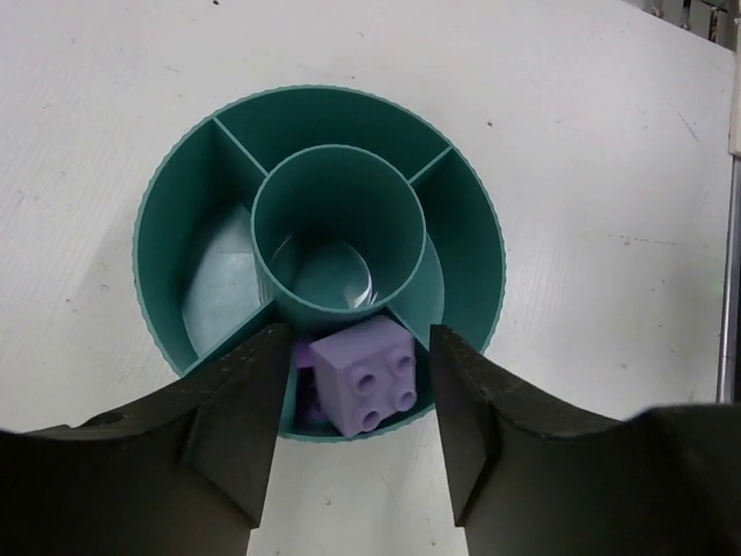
Which way along the image's horizontal axis does the purple brick at (x=364, y=364) need to go to meet the small round teal divided bowl at (x=217, y=277)? Reply with left or right.
Answer:
left
In this photo, which way must the small round teal divided bowl at (x=217, y=277) travel vertically to reach the purple brick at (x=364, y=364): up or down?
Answer:
down
To end up at the purple brick at (x=364, y=364), does the small round teal divided bowl at (x=217, y=277) have to move farther from the camera or closer to it?
Answer:
closer
